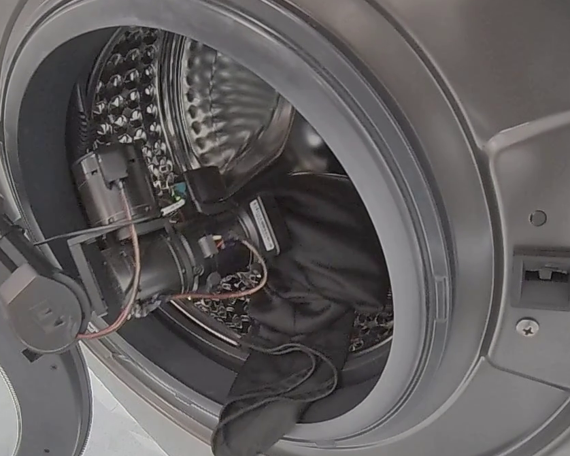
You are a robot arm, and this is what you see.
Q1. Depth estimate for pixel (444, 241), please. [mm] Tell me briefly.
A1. Depth: 116 mm.

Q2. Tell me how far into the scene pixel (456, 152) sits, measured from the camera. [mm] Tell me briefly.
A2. 104 mm, roughly.

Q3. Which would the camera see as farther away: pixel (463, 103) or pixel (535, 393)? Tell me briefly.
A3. Pixel (535, 393), by depth.

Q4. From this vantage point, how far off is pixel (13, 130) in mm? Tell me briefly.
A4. About 194 mm from the camera.

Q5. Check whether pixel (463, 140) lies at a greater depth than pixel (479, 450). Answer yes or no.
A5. No

